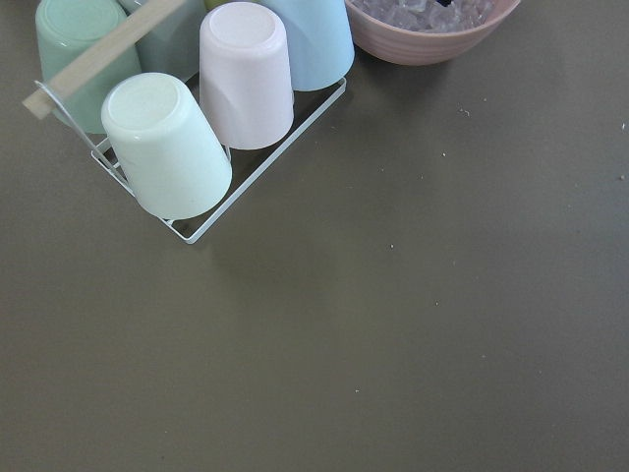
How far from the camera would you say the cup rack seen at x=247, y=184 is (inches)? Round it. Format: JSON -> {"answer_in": 17}
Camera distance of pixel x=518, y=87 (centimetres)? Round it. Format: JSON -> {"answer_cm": 48}
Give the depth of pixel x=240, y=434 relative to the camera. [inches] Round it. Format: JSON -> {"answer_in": 15}
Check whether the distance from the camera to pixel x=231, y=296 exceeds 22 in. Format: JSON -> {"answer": false}
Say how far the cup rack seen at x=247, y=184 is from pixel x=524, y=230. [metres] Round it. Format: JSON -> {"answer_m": 0.27}
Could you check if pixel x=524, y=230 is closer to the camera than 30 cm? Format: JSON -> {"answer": false}
